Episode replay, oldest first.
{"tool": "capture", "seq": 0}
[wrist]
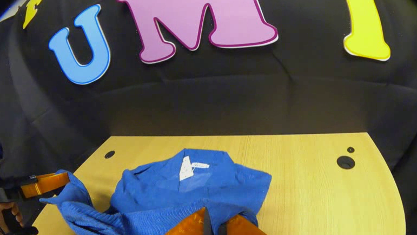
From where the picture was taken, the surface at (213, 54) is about 39.4 cm away.
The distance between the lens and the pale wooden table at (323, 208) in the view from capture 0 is 25.1 cm.
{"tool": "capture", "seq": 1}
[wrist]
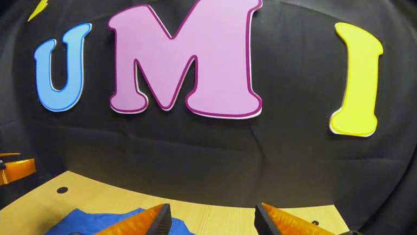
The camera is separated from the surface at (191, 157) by 41.0 cm.
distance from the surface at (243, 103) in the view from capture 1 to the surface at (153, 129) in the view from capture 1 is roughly 21.9 cm
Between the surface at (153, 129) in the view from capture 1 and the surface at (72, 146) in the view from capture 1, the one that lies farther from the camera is the surface at (72, 146) in the view from capture 1.
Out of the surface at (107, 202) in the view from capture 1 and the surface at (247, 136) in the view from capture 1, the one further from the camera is the surface at (107, 202) in the view from capture 1.
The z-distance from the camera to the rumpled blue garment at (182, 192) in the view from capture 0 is 38.4 cm.
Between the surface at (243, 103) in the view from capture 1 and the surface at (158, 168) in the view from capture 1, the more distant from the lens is the surface at (158, 168) in the view from capture 1.
